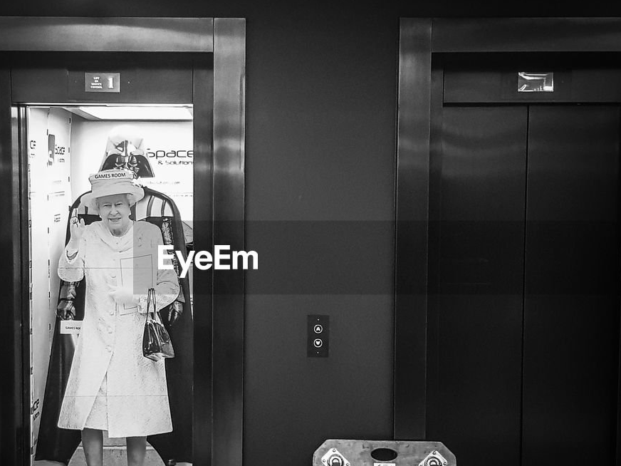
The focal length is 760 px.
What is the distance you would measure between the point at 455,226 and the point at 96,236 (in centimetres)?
170

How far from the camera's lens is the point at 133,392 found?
11.7 feet

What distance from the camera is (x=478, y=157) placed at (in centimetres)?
363

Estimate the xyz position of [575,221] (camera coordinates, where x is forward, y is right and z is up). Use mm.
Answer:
(3666, 1252, 54)

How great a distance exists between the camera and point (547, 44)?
3.36 metres

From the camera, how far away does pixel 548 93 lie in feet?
11.7

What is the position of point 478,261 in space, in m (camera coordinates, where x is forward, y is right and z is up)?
(3.64, 0.80, -0.14)

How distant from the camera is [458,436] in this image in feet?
12.0

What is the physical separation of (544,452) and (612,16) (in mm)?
2018

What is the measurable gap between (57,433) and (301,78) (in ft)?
6.69

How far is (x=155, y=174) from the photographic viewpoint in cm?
354

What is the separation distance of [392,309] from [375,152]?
2.32 ft

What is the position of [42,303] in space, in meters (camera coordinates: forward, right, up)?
(3.57, -1.28, -0.34)

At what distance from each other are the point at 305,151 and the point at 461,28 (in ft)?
2.80

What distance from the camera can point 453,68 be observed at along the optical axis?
11.6 ft

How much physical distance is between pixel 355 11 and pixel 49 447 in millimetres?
2495

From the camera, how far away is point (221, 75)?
10.9 feet

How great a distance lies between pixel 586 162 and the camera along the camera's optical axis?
3661mm
